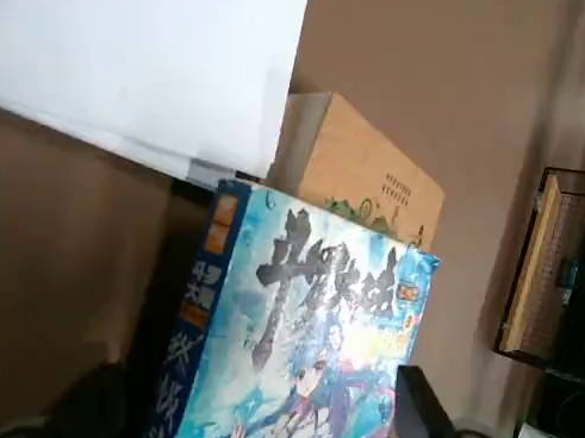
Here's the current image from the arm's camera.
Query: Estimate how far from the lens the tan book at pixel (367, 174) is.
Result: 8.6 inches or so.
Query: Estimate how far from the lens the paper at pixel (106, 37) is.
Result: 4.8 inches or so.
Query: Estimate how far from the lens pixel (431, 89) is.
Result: 12.0 inches or so.
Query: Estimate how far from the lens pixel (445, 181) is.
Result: 14.2 inches or so.
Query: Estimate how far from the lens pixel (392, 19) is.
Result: 9.7 inches or so.
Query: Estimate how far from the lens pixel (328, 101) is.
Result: 7.2 inches or so.
